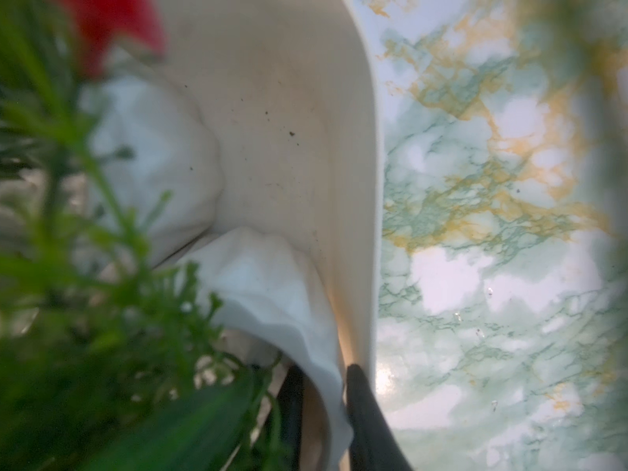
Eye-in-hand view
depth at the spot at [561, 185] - 16.6 cm
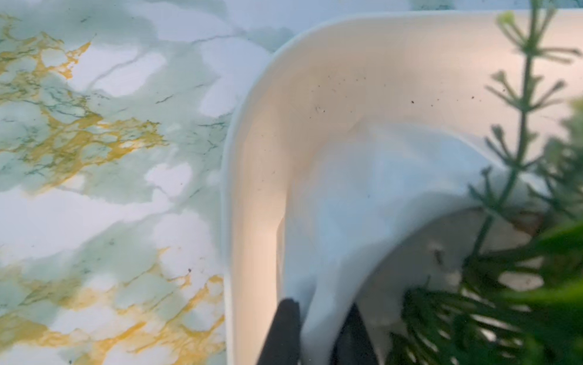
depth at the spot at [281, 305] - 9.7 cm
